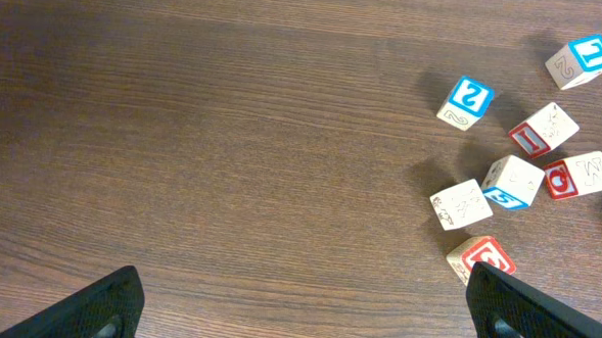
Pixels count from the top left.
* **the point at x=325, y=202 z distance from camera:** 29.2 cm
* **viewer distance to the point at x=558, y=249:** 26.8 cm
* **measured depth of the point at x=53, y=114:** 33.3 cm
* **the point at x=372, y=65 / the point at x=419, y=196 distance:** 13.5 cm
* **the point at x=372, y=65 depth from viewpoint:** 32.3 cm
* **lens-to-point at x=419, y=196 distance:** 28.7 cm
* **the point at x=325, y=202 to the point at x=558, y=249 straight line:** 19.7 cm
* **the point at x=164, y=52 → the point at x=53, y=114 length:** 12.5 cm
